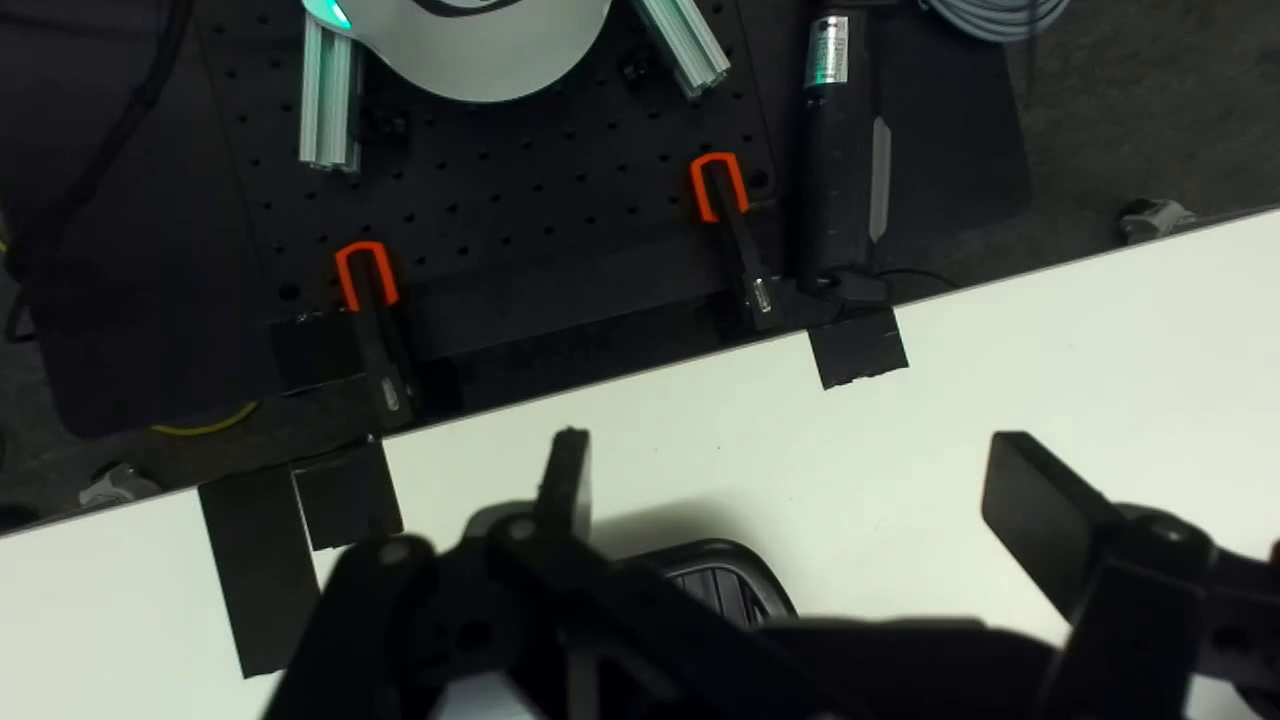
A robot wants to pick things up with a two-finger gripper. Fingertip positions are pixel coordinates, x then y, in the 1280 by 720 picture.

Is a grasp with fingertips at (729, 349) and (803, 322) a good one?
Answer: No

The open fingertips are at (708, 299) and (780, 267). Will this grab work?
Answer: Yes

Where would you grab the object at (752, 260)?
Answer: [[703, 248], [763, 233]]

